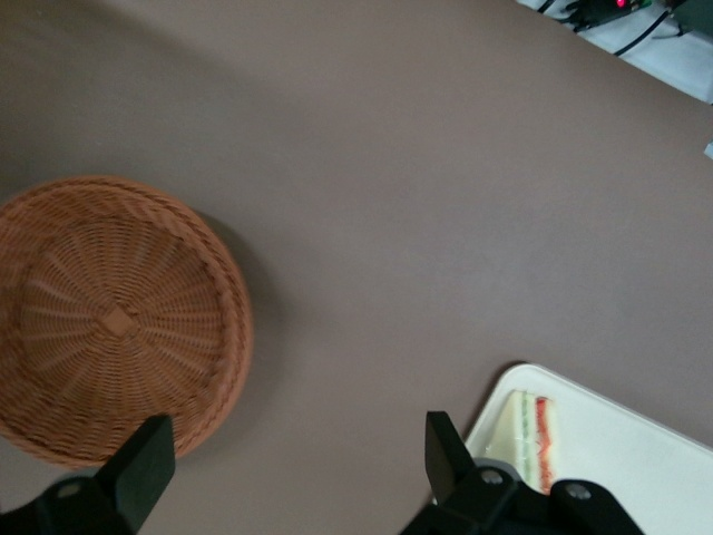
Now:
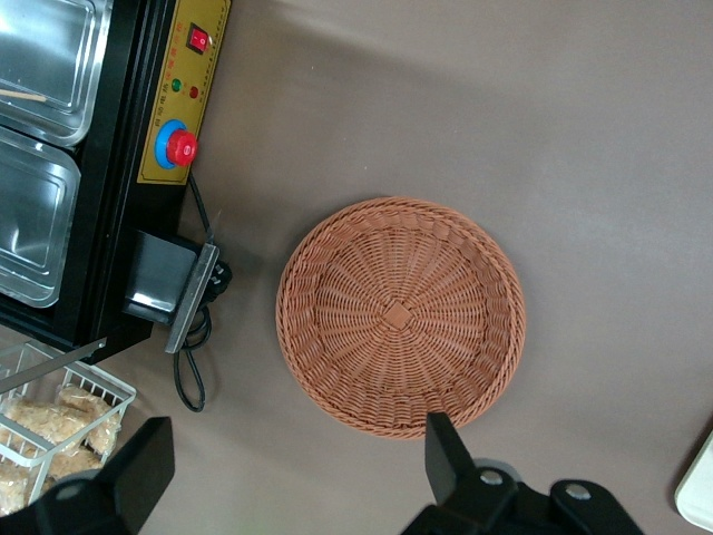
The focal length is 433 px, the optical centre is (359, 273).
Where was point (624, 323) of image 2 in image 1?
[372, 348]
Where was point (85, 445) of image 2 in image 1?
out of view
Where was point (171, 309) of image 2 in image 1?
out of view
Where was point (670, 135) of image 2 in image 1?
[420, 154]
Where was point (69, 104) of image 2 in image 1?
out of view
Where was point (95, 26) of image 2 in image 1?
out of view
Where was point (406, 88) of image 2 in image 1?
[152, 60]
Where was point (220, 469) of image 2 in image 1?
out of view
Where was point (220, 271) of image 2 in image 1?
out of view
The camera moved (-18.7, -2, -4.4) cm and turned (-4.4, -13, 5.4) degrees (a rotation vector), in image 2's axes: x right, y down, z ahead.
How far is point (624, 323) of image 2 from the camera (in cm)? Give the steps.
In image 1: (372, 348)
Lens distortion: small
With the camera's turn undone = (372, 348) rotated by (4.4, 13, -5.4) degrees = (478, 310)
Disparity in x = 478 - 624 = -146 px
Pixels from centre = 478 - 359 = 119 px
Depth = (focal length × move right - pixels from centre × move ahead) / disparity = (433 × (-18.7) - 119 × (-4.4)) / (-146) = (-8097.1 - (-523.6)) / (-146) = -7573.5 / (-146) = 51.9 cm
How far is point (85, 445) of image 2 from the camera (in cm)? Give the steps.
In image 1: out of view, so can't triangulate
Depth ≈ 64.0 cm
